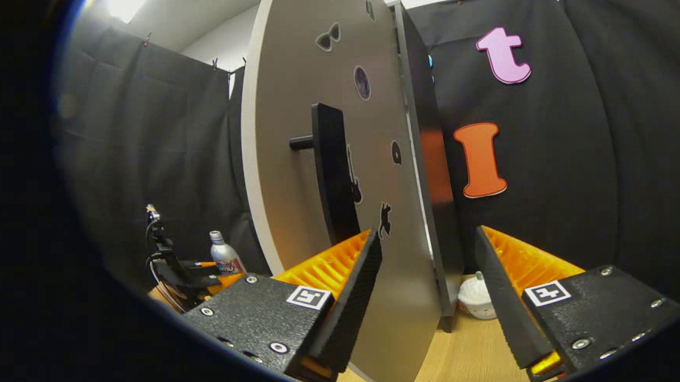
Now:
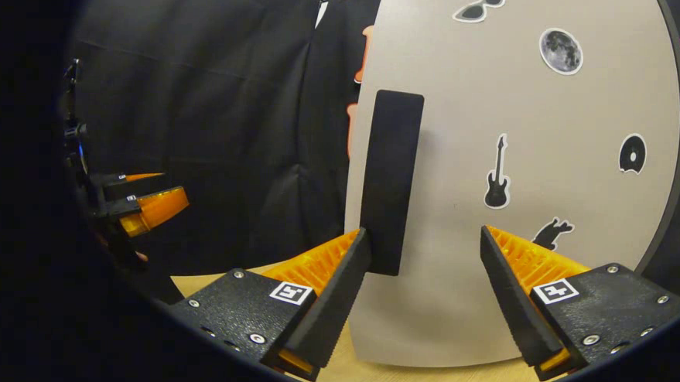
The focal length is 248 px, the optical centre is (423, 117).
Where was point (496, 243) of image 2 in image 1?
on the gripper
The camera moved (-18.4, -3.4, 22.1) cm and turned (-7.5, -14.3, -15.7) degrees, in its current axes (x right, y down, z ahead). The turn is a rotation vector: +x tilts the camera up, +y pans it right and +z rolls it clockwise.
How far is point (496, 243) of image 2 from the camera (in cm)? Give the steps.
In image 1: it moves with the camera, so can't triangulate
Depth by eye ≈ 11.6 cm
